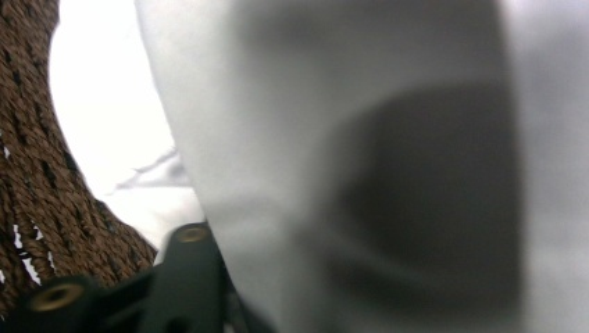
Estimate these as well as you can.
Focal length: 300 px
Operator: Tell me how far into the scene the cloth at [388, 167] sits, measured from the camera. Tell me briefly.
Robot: The depth of the cloth at [388, 167] is 8.7 centimetres.
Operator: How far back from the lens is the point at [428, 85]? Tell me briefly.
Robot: Relative to the camera, the point at [428, 85] sits at a depth of 8.7 centimetres.
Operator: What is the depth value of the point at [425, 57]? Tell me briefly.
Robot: The point at [425, 57] sits 8.7 centimetres from the camera.
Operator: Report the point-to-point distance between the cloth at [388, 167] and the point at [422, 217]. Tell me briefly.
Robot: The cloth at [388, 167] and the point at [422, 217] sit about 1.8 centimetres from each other.
